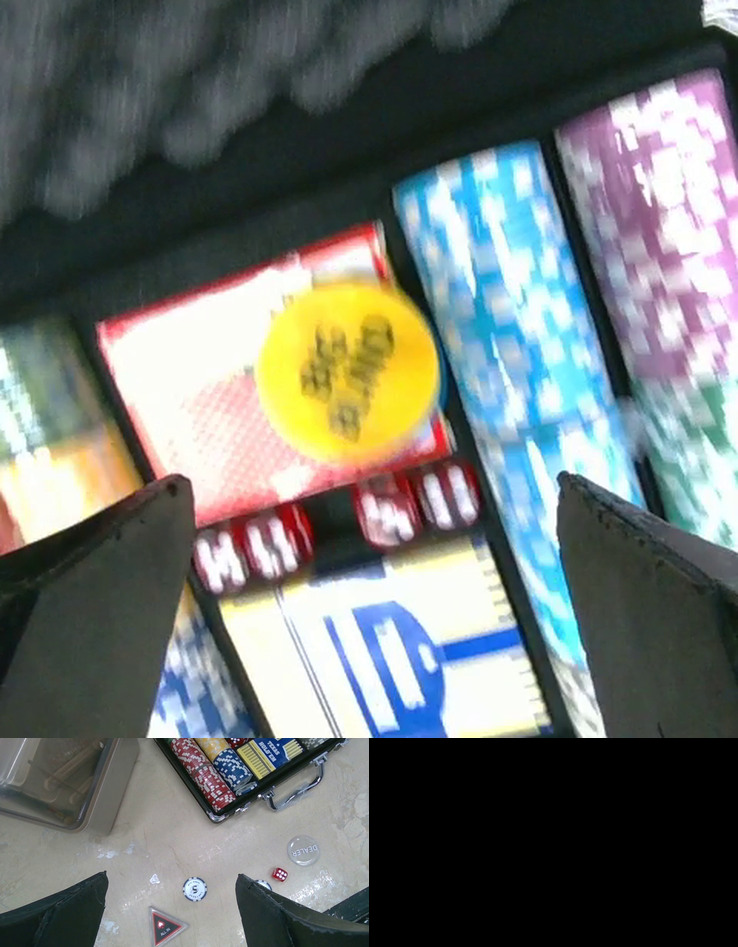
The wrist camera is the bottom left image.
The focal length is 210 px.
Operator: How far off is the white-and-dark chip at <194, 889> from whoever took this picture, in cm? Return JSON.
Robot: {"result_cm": 35.7}
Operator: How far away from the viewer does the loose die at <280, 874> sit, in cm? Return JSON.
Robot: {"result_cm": 34.2}
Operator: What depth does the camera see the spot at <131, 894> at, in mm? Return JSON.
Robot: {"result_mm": 364}
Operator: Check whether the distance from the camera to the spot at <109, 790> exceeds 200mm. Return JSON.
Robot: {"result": true}
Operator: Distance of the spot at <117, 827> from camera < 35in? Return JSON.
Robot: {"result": true}
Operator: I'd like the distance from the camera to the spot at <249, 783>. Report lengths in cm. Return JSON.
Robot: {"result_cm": 34.9}
